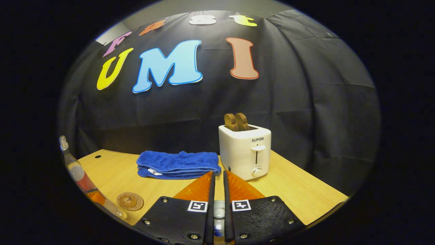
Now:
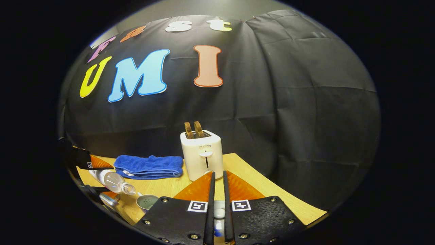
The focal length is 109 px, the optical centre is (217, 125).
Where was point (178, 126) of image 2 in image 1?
[214, 119]
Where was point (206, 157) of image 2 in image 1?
[256, 151]
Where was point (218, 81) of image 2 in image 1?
[254, 73]
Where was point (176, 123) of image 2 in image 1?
[212, 115]
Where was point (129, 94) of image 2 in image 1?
[159, 84]
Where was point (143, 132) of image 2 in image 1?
[174, 125]
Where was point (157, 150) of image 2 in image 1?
[189, 146]
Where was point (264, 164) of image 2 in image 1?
[300, 160]
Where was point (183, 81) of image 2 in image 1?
[218, 71]
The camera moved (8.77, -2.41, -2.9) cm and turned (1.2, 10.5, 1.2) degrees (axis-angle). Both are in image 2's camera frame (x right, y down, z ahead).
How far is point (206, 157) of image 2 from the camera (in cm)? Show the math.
Same point in image 1: (256, 151)
Lens distortion: too large to triangulate
Estimated depth ≈ 30.3 cm
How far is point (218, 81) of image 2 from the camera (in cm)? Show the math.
Same point in image 1: (254, 73)
Lens distortion: too large to triangulate
Estimated depth ≈ 54.1 cm
